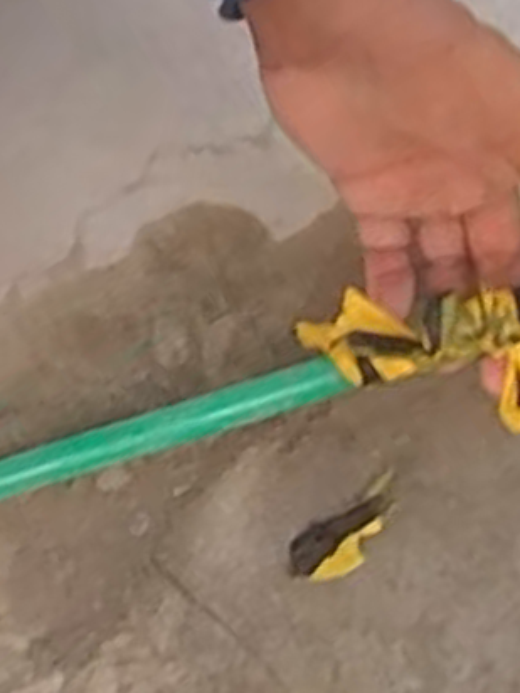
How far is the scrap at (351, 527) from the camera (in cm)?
52.3
